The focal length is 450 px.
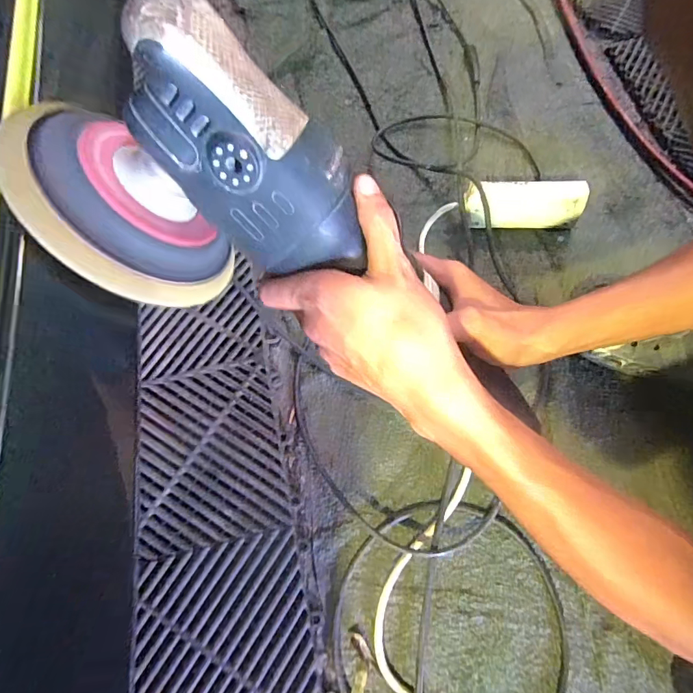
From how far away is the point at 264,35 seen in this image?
2.591ft

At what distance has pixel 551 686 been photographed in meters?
0.417

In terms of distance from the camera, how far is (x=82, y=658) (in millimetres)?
470

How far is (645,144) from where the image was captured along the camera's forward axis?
649mm

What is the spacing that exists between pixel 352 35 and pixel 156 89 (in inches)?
27.36

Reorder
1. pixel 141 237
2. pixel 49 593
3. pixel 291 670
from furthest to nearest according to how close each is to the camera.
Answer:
1. pixel 49 593
2. pixel 291 670
3. pixel 141 237

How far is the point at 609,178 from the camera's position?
25.29 inches

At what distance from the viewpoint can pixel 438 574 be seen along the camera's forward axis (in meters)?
0.467

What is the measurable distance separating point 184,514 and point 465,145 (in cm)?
63.6

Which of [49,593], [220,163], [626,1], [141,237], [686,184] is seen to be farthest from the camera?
[626,1]

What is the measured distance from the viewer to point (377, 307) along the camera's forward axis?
25.8 cm

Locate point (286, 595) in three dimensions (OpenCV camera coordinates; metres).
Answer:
(-0.060, 0.260, 0.466)

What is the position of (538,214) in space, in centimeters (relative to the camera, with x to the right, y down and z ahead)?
(26.7, -18.0, 59.2)

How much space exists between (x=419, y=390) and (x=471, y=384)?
0.030 m

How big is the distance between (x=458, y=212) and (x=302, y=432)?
377mm

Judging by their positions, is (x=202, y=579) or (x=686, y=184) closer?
(x=202, y=579)

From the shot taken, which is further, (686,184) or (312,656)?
(686,184)

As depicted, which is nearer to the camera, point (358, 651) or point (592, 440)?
point (358, 651)

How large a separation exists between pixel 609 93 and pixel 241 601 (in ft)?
2.915

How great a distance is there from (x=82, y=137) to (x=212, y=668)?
1.527 ft

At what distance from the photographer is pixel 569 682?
415 mm

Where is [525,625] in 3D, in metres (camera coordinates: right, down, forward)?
(0.188, 0.291, 0.439)

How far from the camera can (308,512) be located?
0.502 m
